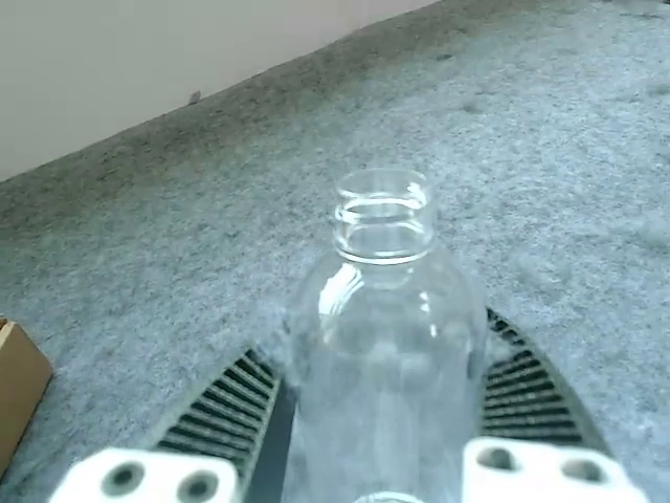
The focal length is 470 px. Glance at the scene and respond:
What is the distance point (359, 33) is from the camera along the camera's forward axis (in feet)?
1.712

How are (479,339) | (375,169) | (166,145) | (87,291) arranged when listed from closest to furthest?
(479,339) < (87,291) < (375,169) < (166,145)

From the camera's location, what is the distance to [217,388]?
10.0 centimetres

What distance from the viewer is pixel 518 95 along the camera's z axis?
39.4 cm

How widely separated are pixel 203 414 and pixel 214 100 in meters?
0.402

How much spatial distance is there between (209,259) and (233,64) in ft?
0.821

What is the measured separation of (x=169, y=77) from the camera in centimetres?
43.2

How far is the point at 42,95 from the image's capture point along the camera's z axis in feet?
1.241

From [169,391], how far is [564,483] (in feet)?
0.662

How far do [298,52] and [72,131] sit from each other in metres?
0.233

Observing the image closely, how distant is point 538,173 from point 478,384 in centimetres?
25.8

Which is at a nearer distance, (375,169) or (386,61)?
(375,169)

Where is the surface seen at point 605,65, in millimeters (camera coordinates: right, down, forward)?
(235, -159, 411)

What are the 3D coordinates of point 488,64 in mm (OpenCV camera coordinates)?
(142, -170, 437)

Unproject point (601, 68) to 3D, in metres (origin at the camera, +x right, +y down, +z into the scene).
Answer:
(0.229, -0.155, 0.407)

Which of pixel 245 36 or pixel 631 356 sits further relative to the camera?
pixel 245 36

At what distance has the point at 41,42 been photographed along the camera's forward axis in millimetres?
360

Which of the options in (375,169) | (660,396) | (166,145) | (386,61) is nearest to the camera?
(660,396)

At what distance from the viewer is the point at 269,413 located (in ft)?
0.315

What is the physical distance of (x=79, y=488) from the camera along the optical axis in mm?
72

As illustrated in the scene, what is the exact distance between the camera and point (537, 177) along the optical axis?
1.049 ft

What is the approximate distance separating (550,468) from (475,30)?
0.506 meters
